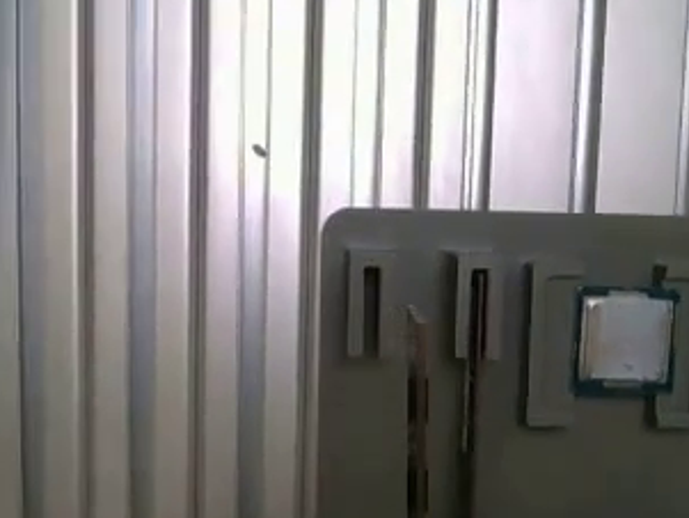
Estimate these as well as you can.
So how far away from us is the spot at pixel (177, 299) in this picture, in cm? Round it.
33 centimeters
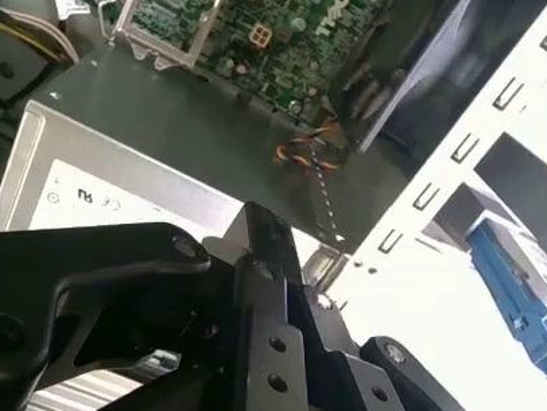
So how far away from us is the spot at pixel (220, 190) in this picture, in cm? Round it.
22 centimeters
